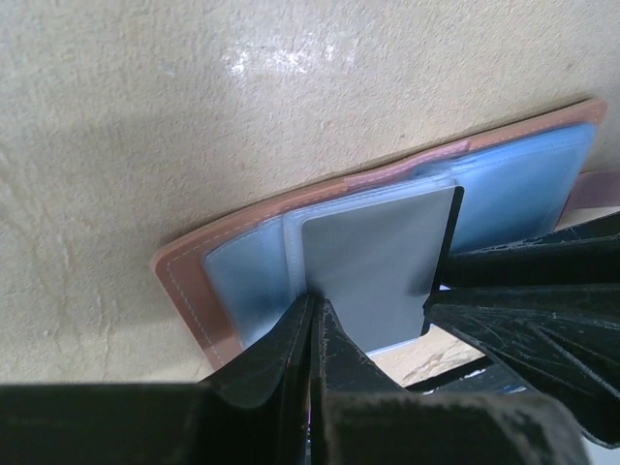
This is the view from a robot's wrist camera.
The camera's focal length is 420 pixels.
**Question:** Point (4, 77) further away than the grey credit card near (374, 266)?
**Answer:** No

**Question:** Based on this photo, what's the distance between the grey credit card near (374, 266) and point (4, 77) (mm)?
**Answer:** 111

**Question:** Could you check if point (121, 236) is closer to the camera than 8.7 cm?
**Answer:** No

